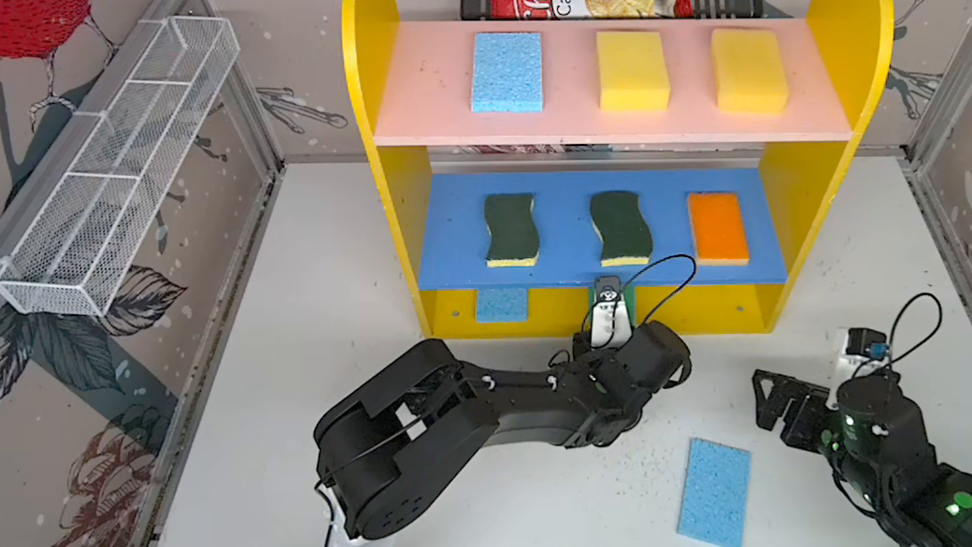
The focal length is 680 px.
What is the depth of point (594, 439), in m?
0.685
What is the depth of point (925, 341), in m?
0.667
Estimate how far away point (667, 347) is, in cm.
72.6
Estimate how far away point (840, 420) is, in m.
0.627
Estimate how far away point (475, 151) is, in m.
1.265
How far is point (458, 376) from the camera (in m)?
0.541
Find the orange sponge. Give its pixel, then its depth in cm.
(719, 223), 93.3 cm
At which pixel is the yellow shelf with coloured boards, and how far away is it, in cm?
(520, 168), 125.5 cm
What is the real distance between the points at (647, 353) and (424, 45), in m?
0.428
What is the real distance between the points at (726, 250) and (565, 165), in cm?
43.9
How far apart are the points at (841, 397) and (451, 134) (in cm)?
45.4
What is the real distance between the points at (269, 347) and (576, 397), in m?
0.557
